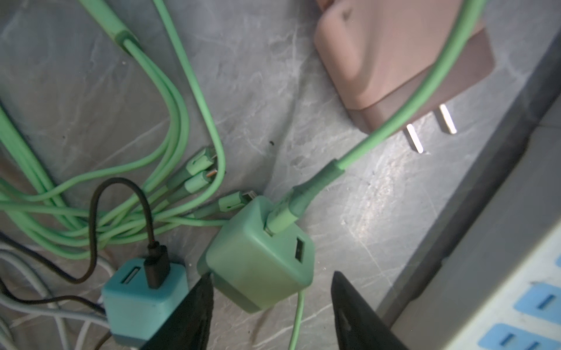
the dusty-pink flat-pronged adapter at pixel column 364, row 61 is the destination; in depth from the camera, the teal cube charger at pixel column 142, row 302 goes closer
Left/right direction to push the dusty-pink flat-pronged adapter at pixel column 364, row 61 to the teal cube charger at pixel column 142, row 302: left.
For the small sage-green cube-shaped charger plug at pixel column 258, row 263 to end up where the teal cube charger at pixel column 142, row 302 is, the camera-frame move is 6.4 cm to the left, 3.1 cm down and 2.5 cm forward.
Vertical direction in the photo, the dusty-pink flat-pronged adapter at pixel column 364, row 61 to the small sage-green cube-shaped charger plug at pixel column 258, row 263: down.
